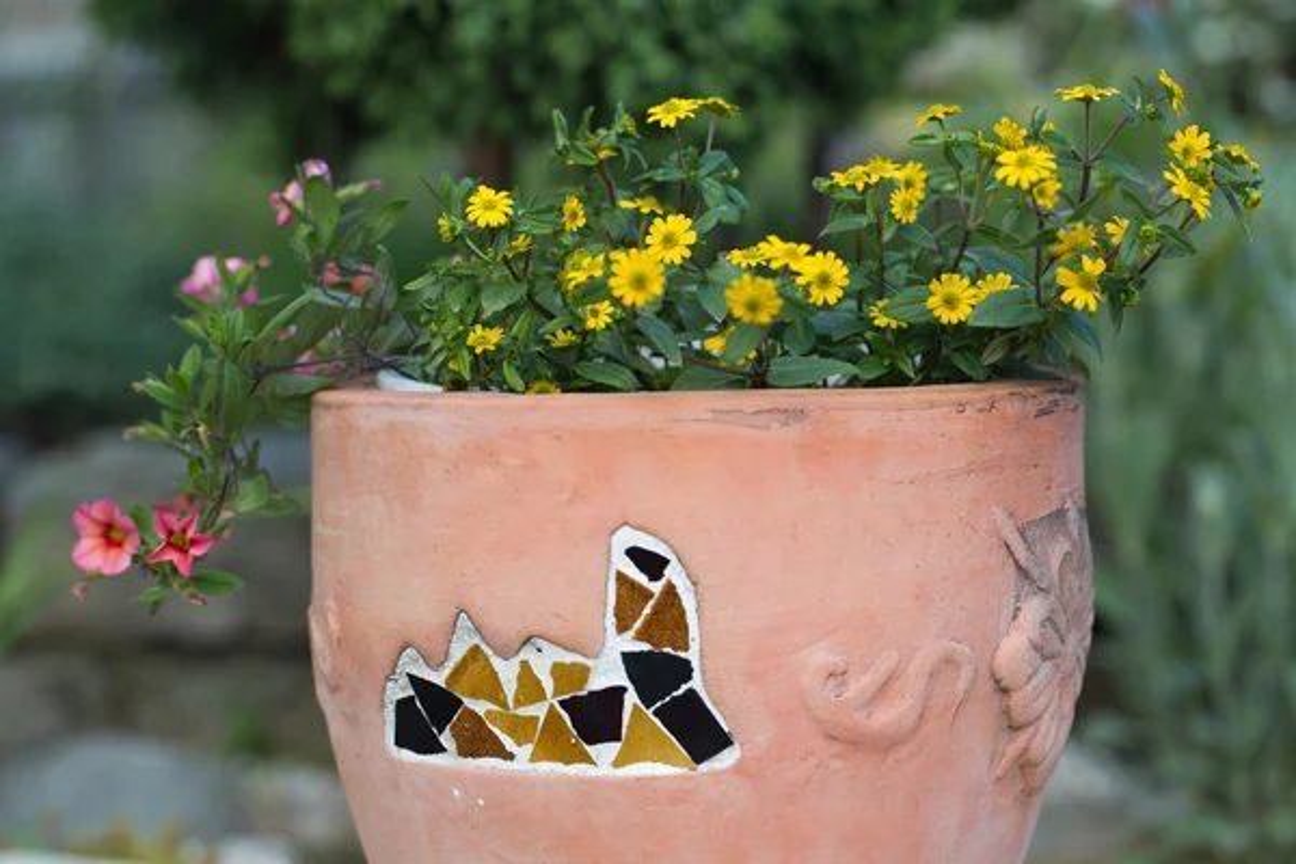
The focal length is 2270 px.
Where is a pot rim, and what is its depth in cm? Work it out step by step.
Position in the image: (726, 398)
Edges: (318, 405), (1083, 392)
Size in the image = √((1083 − 318)² + (405 − 392)²) = 765 px
Actual size ≈ 27.5 cm
Distance = focal length × actual size ÷ size in the image = 2270 × 27.5 ÷ 765 = 81.6 cm
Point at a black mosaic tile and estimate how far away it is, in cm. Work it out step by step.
Position in the image: (694, 726)
Edges: (668, 700), (720, 752)
Size in the image = √((720 − 668)² + (752 − 700)²) = 74 px
Actual size ≈ 2.6 cm
Distance = focal length × actual size ÷ size in the image = 2270 × 2.6 ÷ 74 = 79.8 cm
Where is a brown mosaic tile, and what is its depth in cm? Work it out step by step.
Position in the image: (649, 744)
Edges: (627, 735), (696, 765)
Size in the image = √((696 − 627)² + (765 − 735)²) = 75 px
Actual size ≈ 2.7 cm
Distance = focal length × actual size ÷ size in the image = 2270 × 2.7 ÷ 75 = 81.7 cm
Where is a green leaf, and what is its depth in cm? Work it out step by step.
Position in the image: (806, 370)
Edges: (770, 372), (858, 370)
Size in the image = √((858 − 770)² + (372 − 370)²) = 88 px
Actual size ≈ 3.3 cm
Distance = focal length × actual size ÷ size in the image = 2270 × 3.3 ÷ 88 = 85.1 cm
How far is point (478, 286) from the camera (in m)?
0.873
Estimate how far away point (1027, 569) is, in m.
0.851
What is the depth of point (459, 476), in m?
0.827
